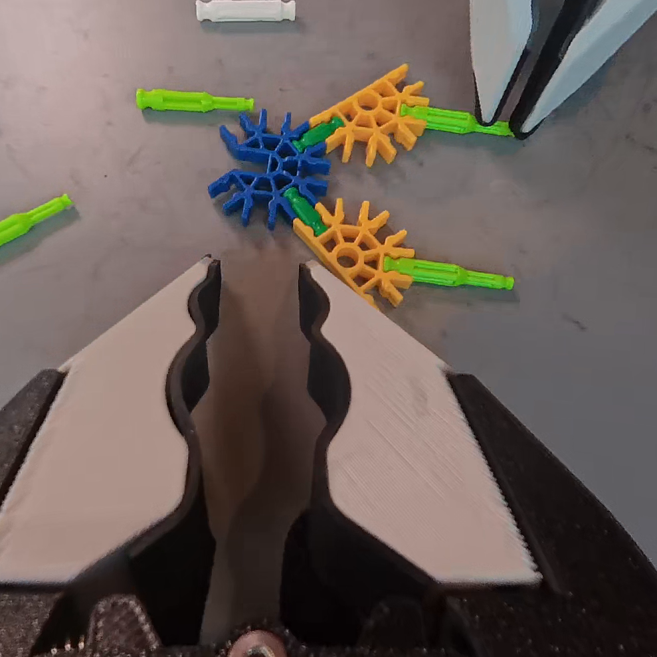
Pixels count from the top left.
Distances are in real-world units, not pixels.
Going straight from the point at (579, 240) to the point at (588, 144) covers 3.4 cm.
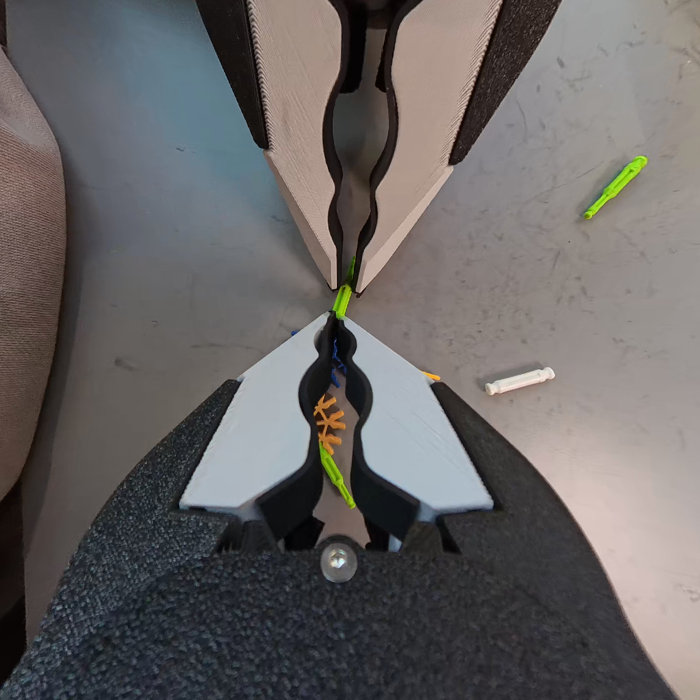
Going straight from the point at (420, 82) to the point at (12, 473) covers 21.4 cm.
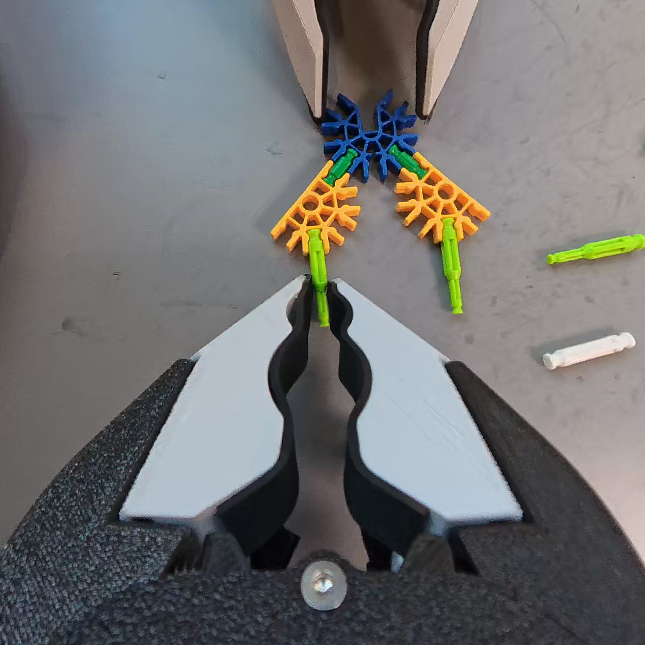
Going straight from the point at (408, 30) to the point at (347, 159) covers 6.6 cm.
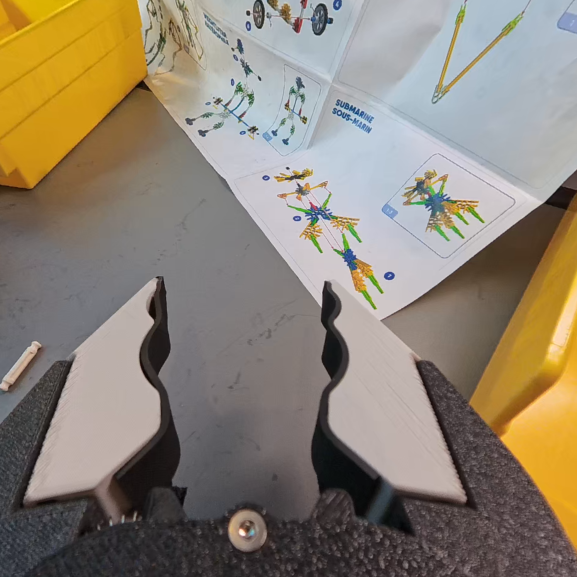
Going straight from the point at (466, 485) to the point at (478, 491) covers 0.2 cm.
